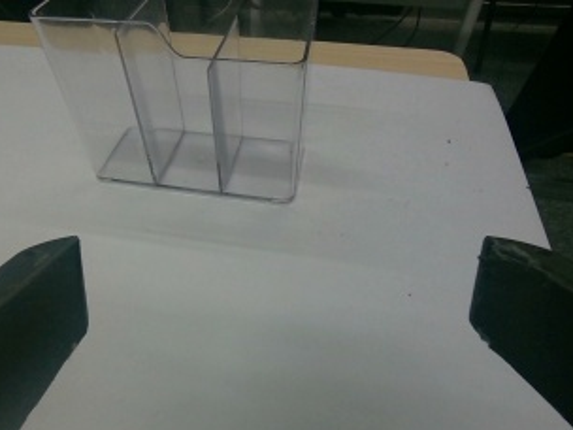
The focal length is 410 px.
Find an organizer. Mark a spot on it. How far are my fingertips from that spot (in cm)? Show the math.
Where the fingertips would meet: pixel (271, 249), depth: about 11.2 cm
Organizer: pixel (181, 87), depth: about 20.4 cm
Ahead = object depth - fingertip depth = 20.4 - 11.2 = 9.2 cm
Right of the fingertips: about -3.7 cm
Down from the fingertips: about -7.5 cm
Straight-line distance = sqrt(ahead^2 + right^2 + down^2) = sqrt(9.2^2 + (-3.7)^2 + (-7.5)^2) = 12.4 cm
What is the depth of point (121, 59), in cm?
19.0
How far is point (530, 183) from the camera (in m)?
1.146
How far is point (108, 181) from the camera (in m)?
0.261
